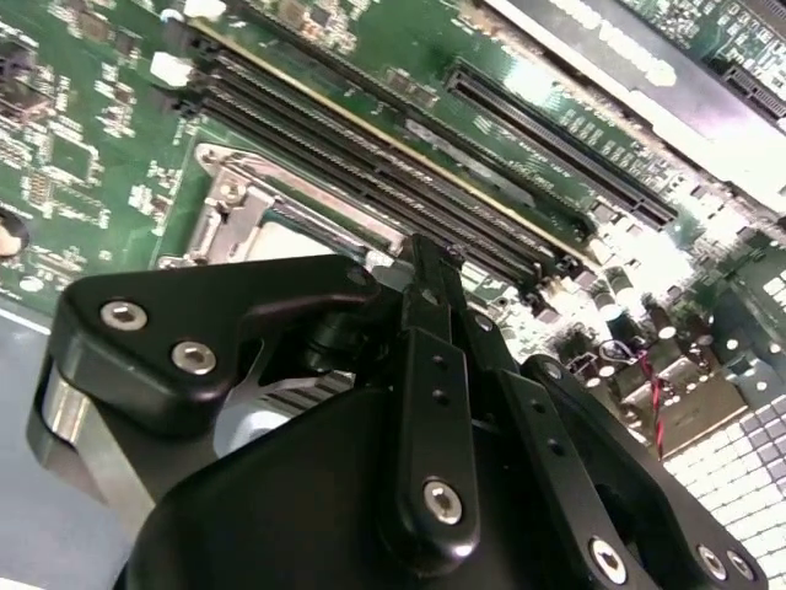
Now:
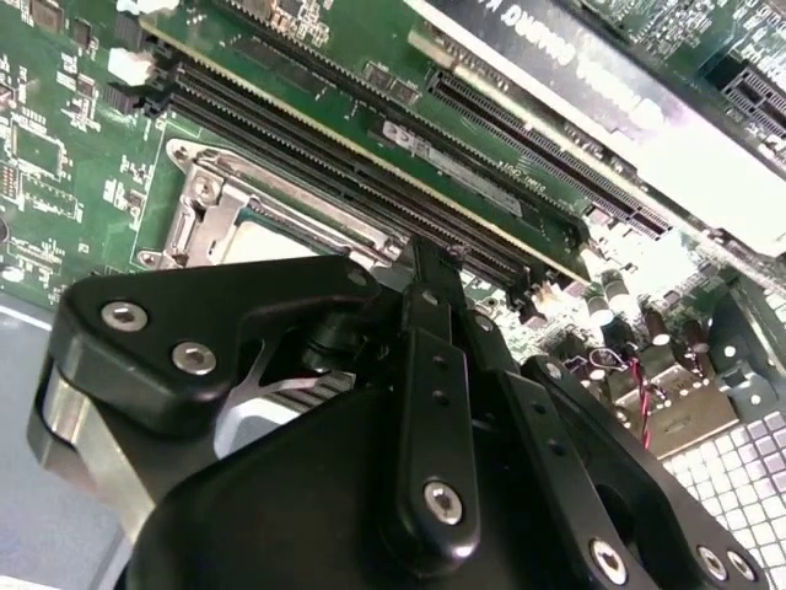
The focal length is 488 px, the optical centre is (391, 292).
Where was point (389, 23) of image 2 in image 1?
[411, 32]
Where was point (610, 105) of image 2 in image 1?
[630, 65]
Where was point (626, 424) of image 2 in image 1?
[635, 421]
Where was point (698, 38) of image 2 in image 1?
[688, 43]
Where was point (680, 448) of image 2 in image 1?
[692, 439]
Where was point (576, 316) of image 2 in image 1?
[584, 313]
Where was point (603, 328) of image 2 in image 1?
[610, 324]
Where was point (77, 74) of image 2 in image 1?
[116, 82]
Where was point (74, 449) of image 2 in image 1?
on the gripper
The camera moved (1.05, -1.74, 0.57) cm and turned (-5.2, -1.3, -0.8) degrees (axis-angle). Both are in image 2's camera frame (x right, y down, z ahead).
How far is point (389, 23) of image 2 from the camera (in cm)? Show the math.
Same point in image 1: (411, 32)
Lens distortion: small
Without the rotation = (411, 32) rotated by (5.2, 1.3, 0.8) degrees = (428, -28)
Shift in y = -28 − 23 = -51 px
Pixels from centre = -28 − 292 = -320 px
Depth = (focal length × move down − pixels from centre × move ahead) ÷ shift = (488 × (-1.74) − (-320) × 0.57) ÷ (-51) = (-849.12 − (-182.4)) ÷ (-51) = -666.72 ÷ (-51) = 13.1 cm
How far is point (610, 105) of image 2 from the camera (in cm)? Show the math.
Same point in image 1: (630, 65)
Lens distortion: small
Without the rotation = (630, 65) rotated by (5.2, 1.3, 0.8) degrees = (660, 9)
Shift in y = 9 − 105 = -96 px
Pixels from centre = 9 − 292 = -283 px
Depth = (focal length × move down − pixels from centre × move ahead) ÷ shift = (488 × (-1.74) − (-283) × 0.57) ÷ (-96) = (-849.12 − (-161.31)) ÷ (-96) = -687.81 ÷ (-96) = 7.2 cm
